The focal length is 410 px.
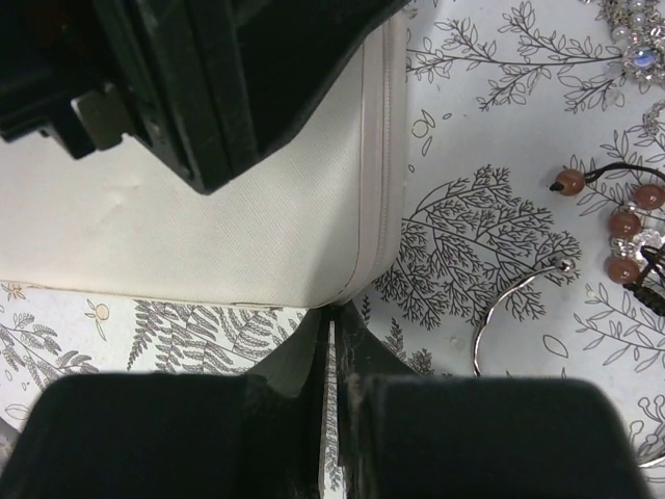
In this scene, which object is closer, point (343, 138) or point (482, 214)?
point (343, 138)

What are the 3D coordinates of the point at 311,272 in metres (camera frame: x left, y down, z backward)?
(0.007, 0.005, -0.120)

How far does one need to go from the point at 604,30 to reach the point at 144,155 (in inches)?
5.80

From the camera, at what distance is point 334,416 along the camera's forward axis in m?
0.08

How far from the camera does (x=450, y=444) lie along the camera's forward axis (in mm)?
31

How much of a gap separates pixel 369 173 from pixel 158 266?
2.96 inches

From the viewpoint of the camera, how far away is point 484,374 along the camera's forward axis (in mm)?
138

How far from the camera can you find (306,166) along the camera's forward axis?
111 millimetres

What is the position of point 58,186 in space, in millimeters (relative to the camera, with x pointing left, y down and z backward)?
(99, -24, -144)

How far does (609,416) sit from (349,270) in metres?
0.09

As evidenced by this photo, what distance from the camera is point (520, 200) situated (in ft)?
0.43

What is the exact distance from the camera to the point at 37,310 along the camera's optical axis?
0.21 metres

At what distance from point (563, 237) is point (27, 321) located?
25.6 cm

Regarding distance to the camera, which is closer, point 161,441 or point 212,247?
point 161,441

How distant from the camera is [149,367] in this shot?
188mm

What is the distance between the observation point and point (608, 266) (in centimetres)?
12.4

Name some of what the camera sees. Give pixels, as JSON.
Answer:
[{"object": "silver hoop", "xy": [516, 299]}]

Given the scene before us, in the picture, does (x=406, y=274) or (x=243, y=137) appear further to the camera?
(x=406, y=274)
